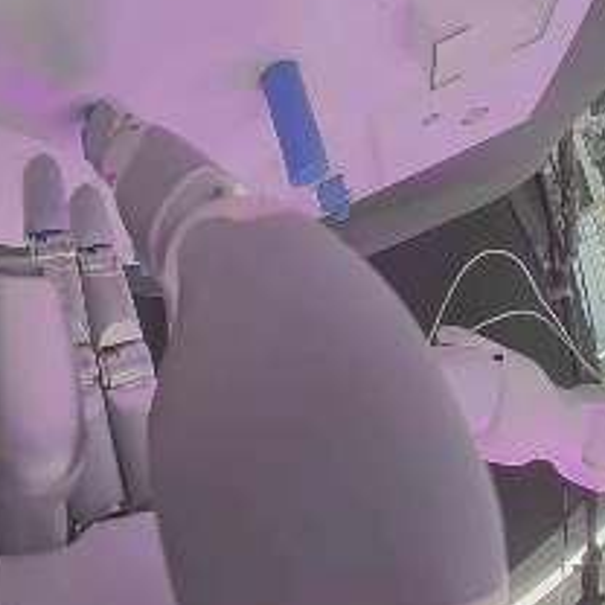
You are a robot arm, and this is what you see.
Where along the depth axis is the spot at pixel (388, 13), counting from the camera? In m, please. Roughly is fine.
Roughly 0.16 m.
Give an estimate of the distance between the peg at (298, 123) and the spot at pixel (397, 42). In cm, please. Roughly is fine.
Straight line: 8 cm.
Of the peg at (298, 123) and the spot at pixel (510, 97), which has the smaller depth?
The peg at (298, 123), it seems.
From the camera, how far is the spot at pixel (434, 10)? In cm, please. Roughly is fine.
The spot at pixel (434, 10) sits about 15 cm away.
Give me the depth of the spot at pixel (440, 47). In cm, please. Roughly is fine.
Estimated at 15 cm.
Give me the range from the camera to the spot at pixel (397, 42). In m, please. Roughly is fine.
0.18 m, roughly.
